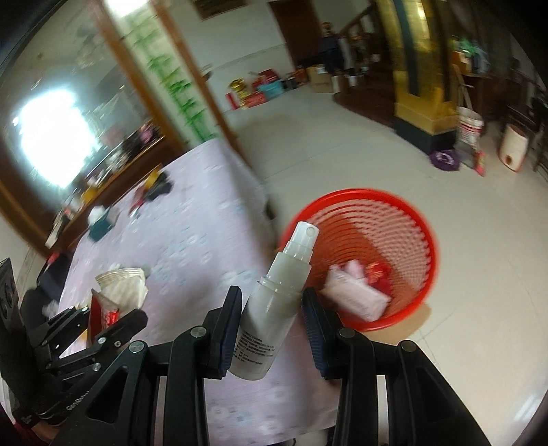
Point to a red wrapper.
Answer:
[378,271]

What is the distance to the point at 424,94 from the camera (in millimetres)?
965

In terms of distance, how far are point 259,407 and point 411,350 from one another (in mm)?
198

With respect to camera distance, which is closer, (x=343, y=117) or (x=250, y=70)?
(x=343, y=117)

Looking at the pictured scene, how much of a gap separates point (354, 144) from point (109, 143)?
1.89 metres

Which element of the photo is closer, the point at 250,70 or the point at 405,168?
the point at 405,168

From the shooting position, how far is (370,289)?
32.1cm

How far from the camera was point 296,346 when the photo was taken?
8.78 inches

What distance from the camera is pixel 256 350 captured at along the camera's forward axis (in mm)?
100

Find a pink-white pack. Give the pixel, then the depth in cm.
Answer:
(356, 298), 32.2 cm

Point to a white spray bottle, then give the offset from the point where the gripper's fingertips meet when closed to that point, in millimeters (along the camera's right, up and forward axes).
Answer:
[274, 302], offset (1, 3, -25)

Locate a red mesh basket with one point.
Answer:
(393, 212)

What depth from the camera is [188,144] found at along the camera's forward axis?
101.1 cm

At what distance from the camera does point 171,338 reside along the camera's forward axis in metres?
0.28

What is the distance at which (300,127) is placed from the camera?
7.193ft

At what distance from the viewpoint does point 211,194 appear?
0.47 metres

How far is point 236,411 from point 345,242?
12.13 inches

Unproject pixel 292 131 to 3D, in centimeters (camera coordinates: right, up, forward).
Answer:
(25.4, 119.9, 218.1)

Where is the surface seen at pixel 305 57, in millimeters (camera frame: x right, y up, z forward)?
(729, 3702, 3127)

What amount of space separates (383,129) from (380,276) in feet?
6.53

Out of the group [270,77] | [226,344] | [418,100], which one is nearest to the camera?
[226,344]
